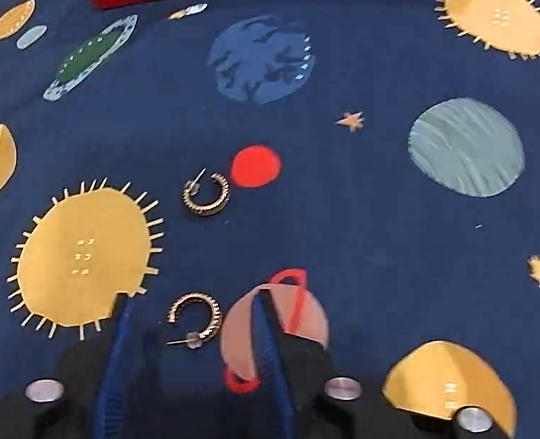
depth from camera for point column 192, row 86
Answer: 19.9 centimetres
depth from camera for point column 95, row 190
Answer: 17.9 centimetres
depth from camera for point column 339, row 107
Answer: 18.2 centimetres
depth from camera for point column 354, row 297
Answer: 14.3 centimetres
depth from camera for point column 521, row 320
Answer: 12.9 centimetres
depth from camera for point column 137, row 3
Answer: 24.4 centimetres
